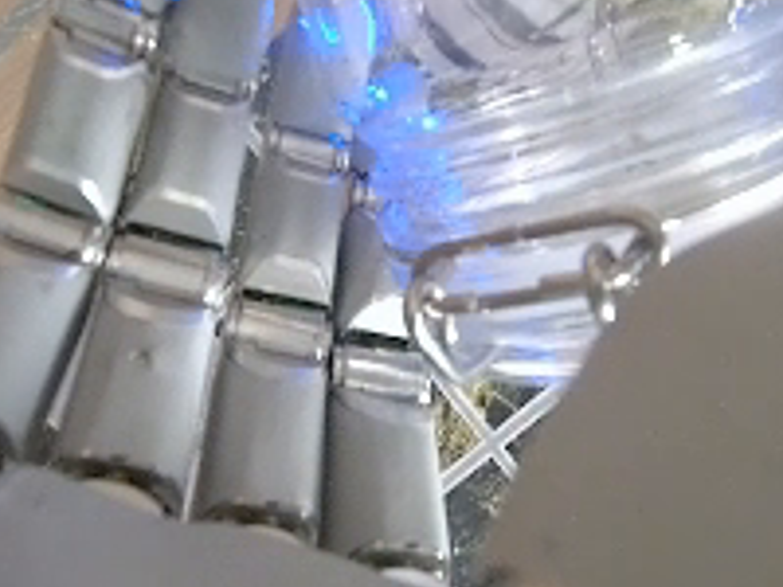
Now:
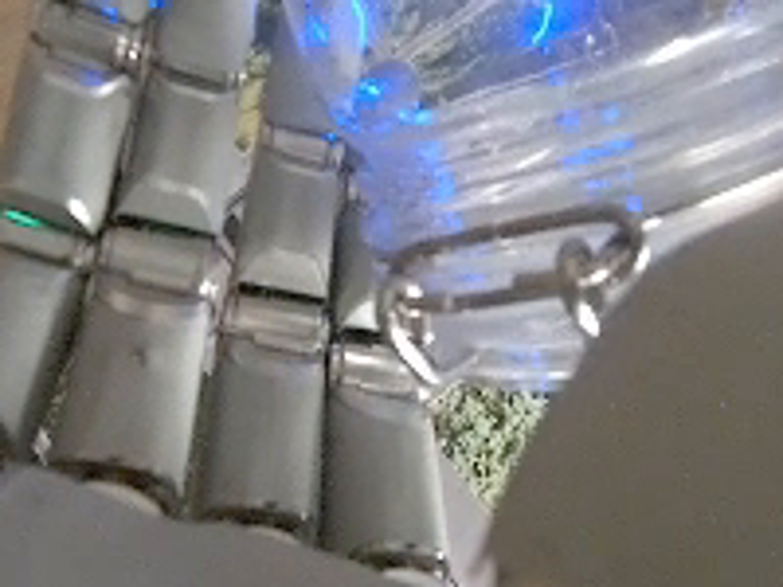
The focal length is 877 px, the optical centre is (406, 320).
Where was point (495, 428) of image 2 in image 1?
out of view
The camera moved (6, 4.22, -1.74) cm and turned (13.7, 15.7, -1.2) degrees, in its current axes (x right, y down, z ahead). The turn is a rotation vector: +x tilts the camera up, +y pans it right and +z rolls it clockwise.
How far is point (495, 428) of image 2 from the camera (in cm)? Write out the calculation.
Same point in image 1: out of view, so can't triangulate
Estimated depth ≈ 61.2 cm
